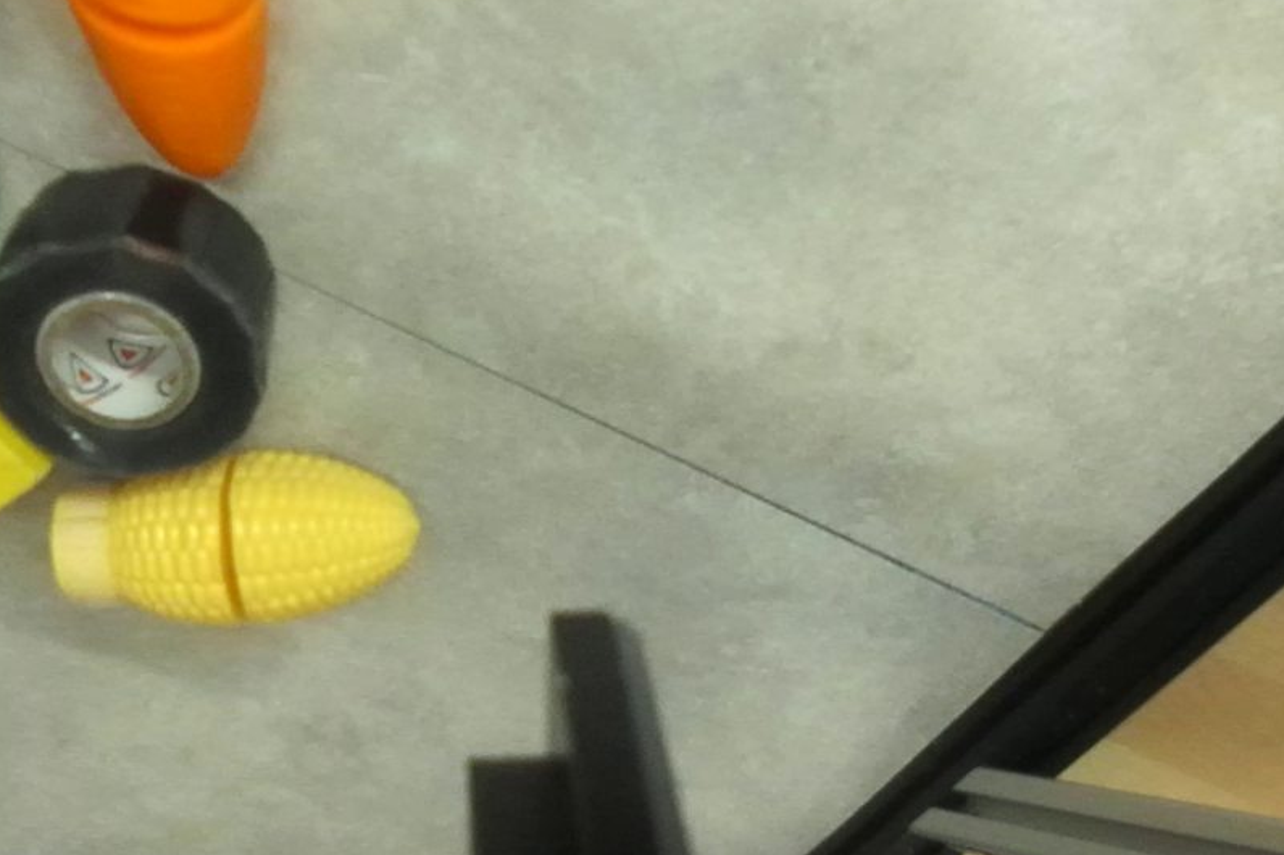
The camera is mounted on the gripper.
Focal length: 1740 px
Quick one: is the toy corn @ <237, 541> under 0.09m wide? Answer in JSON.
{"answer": true}
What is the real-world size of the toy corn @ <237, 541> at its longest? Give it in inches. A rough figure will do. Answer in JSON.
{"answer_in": 3}
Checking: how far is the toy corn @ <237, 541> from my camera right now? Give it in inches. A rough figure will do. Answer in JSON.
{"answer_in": 14}
